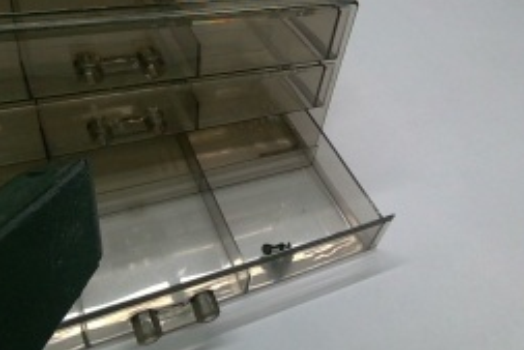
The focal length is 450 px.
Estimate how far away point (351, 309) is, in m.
0.222
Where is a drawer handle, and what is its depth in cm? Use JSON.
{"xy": [94, 67], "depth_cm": 18.1}
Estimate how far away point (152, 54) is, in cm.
19.1
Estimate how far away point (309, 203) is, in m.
0.263
